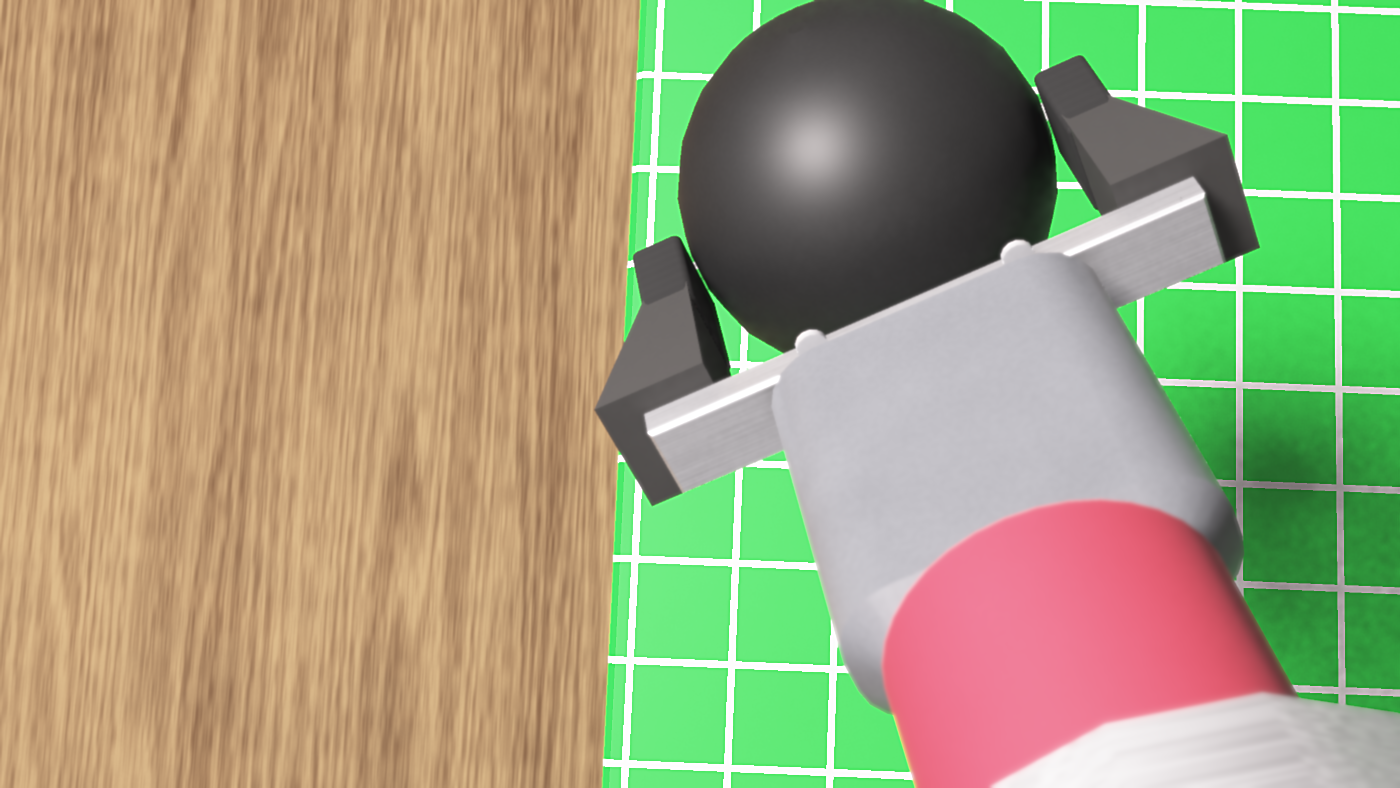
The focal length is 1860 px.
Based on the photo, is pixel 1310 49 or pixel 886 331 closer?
pixel 886 331

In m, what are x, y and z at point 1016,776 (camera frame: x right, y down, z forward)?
(0.031, 0.037, 0.180)

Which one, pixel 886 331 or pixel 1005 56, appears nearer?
pixel 886 331

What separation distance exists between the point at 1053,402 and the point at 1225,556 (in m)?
0.030

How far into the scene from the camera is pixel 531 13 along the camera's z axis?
1329mm

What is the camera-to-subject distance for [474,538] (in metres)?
1.272

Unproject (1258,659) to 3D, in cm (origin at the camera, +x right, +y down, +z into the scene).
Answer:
(6.2, 2.9, 20.6)

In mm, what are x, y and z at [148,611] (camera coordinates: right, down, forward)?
(-375, 148, 1265)

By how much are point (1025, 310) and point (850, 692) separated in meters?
0.273

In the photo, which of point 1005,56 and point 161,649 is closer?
point 1005,56

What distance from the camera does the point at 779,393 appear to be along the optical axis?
28.1 centimetres

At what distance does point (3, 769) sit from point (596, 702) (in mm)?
401

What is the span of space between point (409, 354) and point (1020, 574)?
43.49 inches

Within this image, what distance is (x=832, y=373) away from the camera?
0.273m

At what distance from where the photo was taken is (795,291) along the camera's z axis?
309 mm

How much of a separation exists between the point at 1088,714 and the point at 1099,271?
105 millimetres

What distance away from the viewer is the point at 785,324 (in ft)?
1.038

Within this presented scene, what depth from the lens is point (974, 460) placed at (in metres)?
0.247

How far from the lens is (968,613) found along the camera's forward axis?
0.215 meters

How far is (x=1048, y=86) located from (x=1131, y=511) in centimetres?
11.5

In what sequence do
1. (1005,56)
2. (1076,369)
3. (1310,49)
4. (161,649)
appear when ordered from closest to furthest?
(1076,369) < (1005,56) < (1310,49) < (161,649)

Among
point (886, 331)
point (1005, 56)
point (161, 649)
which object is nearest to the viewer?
point (886, 331)

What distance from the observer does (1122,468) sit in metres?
0.234
